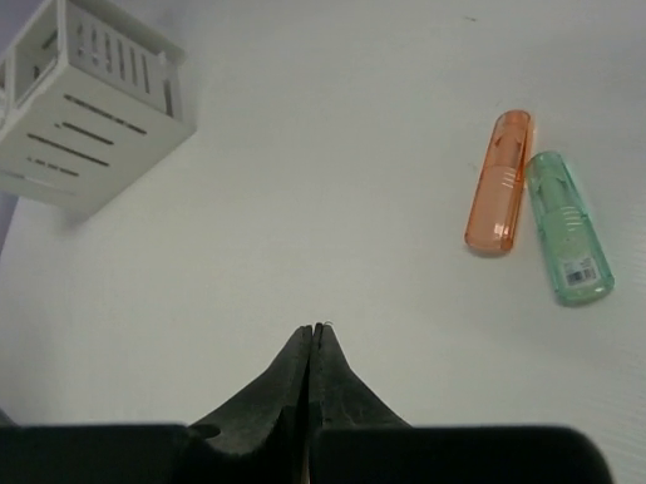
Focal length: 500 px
- Suppose a fan blew on the orange marker located at (489, 233) from the side that faces away from the centre of the picture. Which way would it get pushed, right or left? Answer in JSON.
- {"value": "left"}
- Suppose the mint-green marker located at (582, 277) stays put and the gripper edges left from the camera's view. Does the gap between them shrink? Answer in JSON.
- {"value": "no"}
- If the orange marker located at (489, 233) slid a bit rightward in the camera's view, would the room between it and the gripper become larger or smaller? Answer in JSON.
- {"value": "larger"}
